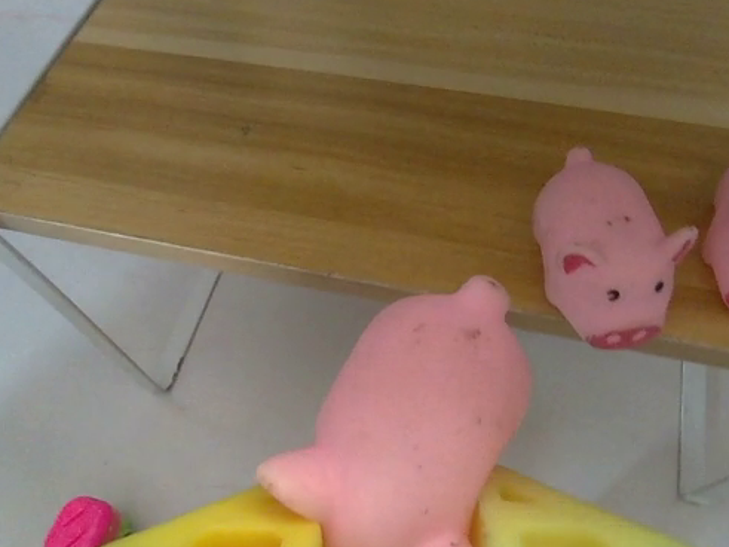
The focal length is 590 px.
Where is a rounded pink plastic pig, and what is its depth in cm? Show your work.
Location: (425, 405)
Edge pixels: (276, 498), (521, 419)
Size in the image = sqrt((521 - 276)^2 + (498 - 419)^2) = 257 px
True size: about 3.5 cm
Depth = focal length * true size / size in the image = 590 * 3.5 / 257 = 8.0 cm
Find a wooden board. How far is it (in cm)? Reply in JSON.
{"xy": [333, 109], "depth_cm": 19.6}
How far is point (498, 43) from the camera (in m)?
0.208
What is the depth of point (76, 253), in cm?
36.8
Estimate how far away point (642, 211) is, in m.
0.141
